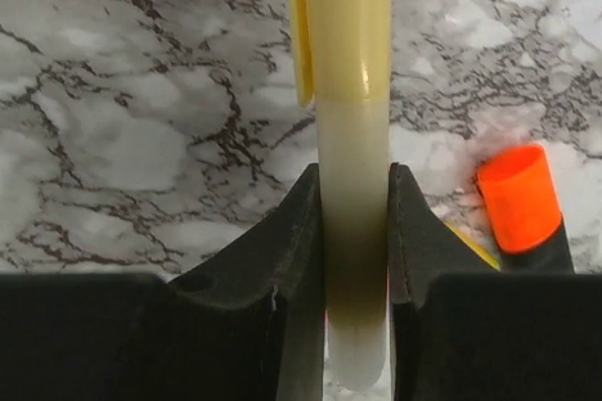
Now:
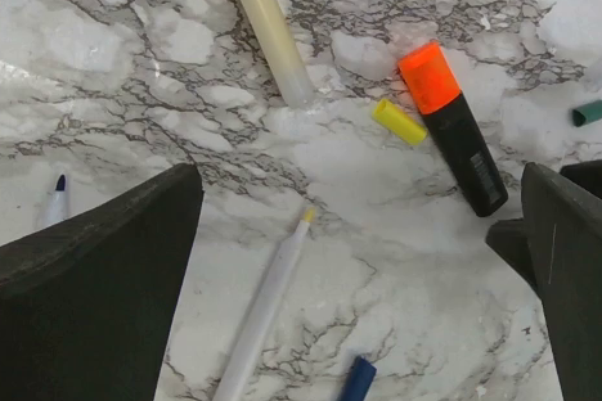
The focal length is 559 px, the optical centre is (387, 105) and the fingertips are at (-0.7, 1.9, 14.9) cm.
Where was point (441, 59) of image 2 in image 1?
[544, 170]
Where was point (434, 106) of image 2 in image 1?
[522, 243]
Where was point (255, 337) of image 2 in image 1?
out of view
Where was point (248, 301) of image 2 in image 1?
out of view
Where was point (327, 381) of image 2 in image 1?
out of view
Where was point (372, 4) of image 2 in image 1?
[455, 80]
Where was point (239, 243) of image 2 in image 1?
out of view
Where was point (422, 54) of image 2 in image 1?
[518, 165]
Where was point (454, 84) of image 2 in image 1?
[556, 208]
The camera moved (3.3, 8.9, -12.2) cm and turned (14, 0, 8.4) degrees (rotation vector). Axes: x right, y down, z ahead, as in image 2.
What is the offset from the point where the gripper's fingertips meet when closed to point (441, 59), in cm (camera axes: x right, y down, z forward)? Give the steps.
In image 1: (544, 170)
Lens distortion: small
Without the rotation = (544, 170) rotated by (-14, 0, -8.4) degrees = (571, 289)
Parallax in y = 289 - 59 = 230 px
Pixels from centre = 289 - 105 = 184 px
Depth = (focal length * move down - pixels from centre * move ahead) / parallax = (559 * 8.9 - 184 * (-12.2)) / 230 = (4975.1 - (-2244.8)) / 230 = 7219.9 / 230 = 31.4 cm
Right of the camera = (x - centre x) * depth / focal length = (441 - 387) * 31.4 / 559 = 3.0 cm
Down from the camera = (y - centre y) * depth / focal length = (59 - 105) * 31.4 / 559 = -2.6 cm
From the fingertips = (right, down, depth) - fingertips = (3.0, -2.6, 31.4) - (-0.7, 1.9, 14.9) = (3.7, -4.5, 16.5) cm
If I closed now, would that point be between the fingertips? no
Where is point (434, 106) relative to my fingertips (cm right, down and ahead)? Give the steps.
In image 1: (522, 243)
Lens distortion: small
Without the rotation = (522, 243) rotated by (-14, 0, -8.4) degrees = (566, 376)
Parallax in y = 376 - 106 = 270 px
Pixels from centre = 376 - 105 = 271 px
Depth = (focal length * move down - pixels from centre * move ahead) / parallax = (559 * 8.9 - 271 * (-12.2)) / 270 = (4975.1 - (-3306.2)) / 270 = 8281.3 / 270 = 30.7 cm
Right of the camera = (x - centre x) * depth / focal length = (434 - 387) * 30.7 / 559 = 2.6 cm
Down from the camera = (y - centre y) * depth / focal length = (106 - 105) * 30.7 / 559 = 0.1 cm
From the fingertips = (right, down, depth) - fingertips = (2.6, 0.1, 30.7) - (-0.7, 1.9, 14.9) = (3.3, -1.8, 15.8) cm
If I closed now, would that point be between the fingertips? no
